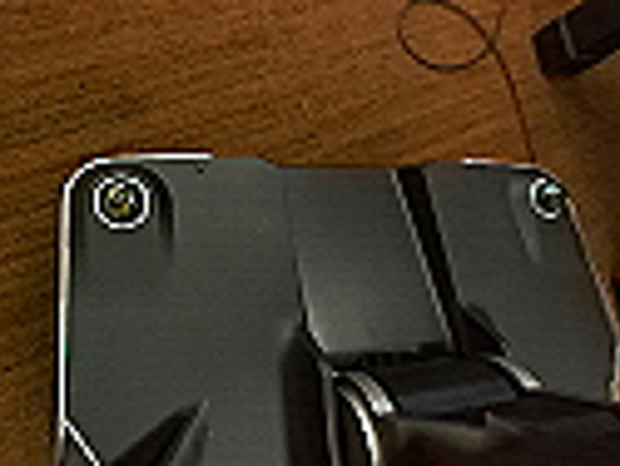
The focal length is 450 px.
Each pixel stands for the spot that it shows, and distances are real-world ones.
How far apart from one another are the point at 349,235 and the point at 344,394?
22.0 centimetres

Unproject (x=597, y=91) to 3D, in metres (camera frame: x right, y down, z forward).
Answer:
(0.661, -0.328, 1.098)

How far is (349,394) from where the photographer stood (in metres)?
0.376

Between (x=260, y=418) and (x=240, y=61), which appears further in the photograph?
(x=240, y=61)

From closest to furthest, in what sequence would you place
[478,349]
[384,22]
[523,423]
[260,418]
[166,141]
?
[523,423] → [260,418] → [478,349] → [166,141] → [384,22]

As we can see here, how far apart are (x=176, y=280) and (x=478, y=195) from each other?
0.398m

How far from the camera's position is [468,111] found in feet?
3.169

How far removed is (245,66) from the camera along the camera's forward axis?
0.824 meters

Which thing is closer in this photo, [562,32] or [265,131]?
[265,131]

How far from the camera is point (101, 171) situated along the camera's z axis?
430 millimetres

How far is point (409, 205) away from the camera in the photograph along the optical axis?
0.604 m

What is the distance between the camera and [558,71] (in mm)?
1061

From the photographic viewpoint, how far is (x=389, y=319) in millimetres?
543

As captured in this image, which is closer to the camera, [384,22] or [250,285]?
[250,285]

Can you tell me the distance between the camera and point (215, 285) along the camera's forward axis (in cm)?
44.3

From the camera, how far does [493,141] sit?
1.001 metres

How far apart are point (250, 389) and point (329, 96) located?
623mm

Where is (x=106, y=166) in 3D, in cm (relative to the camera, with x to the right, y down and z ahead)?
(-20.3, -6.7, 43.3)

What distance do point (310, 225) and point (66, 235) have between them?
26.3 centimetres

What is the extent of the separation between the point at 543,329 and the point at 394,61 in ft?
1.976

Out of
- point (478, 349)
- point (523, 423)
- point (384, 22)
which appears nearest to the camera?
point (523, 423)

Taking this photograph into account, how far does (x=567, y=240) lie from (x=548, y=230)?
3.4cm

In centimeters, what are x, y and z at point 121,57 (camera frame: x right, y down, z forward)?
(-32.3, -30.2, 74.5)
